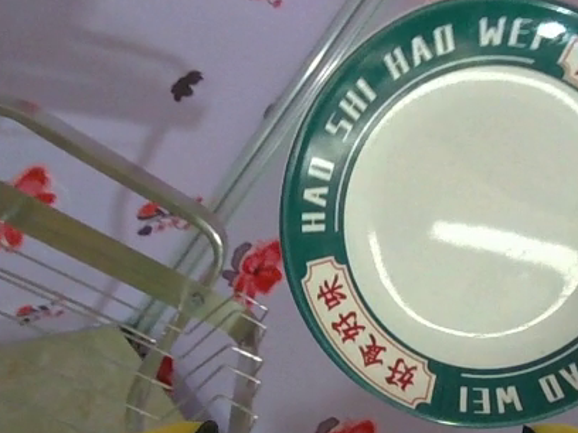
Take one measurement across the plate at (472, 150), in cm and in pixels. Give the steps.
True size ~ 17.9 cm
Opposite edges: (405, 408), (569, 7)
Size in pixels = sqrt((569 - 405)**2 + (408 - 7)**2) = 433 px
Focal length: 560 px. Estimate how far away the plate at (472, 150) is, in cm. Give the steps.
Distance = focal length * true size / size in pixels = 560 * 17.9 / 433 = 23.2 cm
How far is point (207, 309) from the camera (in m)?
0.424
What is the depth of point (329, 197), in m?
0.228
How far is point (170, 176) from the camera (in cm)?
70.2
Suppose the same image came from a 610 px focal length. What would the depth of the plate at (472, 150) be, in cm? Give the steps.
Distance = focal length * true size / size in pixels = 610 * 17.9 / 433 = 25.2 cm
